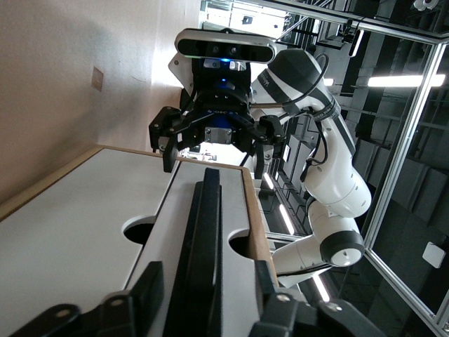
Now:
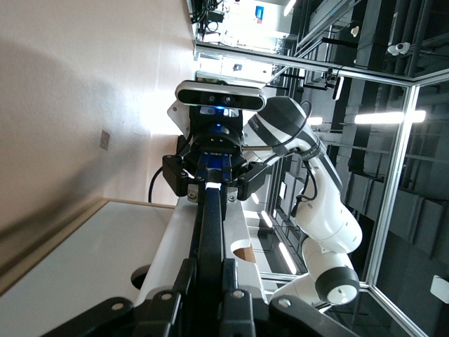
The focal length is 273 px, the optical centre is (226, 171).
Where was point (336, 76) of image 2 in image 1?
[355, 29]
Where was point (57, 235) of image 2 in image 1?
[45, 179]
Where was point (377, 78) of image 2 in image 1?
[400, 33]
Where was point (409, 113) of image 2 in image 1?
[429, 75]
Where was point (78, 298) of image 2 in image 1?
[64, 245]
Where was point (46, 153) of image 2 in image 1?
[23, 82]
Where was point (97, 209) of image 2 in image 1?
[91, 155]
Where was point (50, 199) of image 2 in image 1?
[32, 137]
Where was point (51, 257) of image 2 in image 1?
[36, 201]
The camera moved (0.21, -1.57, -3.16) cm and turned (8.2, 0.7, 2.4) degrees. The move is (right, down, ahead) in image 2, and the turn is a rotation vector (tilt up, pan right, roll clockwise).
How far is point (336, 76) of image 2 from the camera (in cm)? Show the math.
In image 1: (355, 29)
Lens distortion: small
With the camera's turn undone = (355, 29) rotated by (-8.2, -0.7, -2.4) degrees = (338, 71)
Shift in y = 71 - 76 = -5 px, too small to triangulate
Estimated depth ≈ 138.3 cm
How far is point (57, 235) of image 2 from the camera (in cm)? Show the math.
In image 1: (45, 179)
Lens distortion: small
With the camera's turn undone = (45, 179) rotated by (-8.2, -0.7, -2.4) degrees = (38, 227)
Shift in x = 38 - 57 = -19 px
Pixels from centre = 38 - 226 = -188 px
Depth = (focal length · move right - pixels from centre · move ahead) / shift = (273 · 0.21 - (-188) · (-3.16)) / (-19) = (57.33 - 594.08) / (-19) = -536.75 / (-19) = 28.2 cm
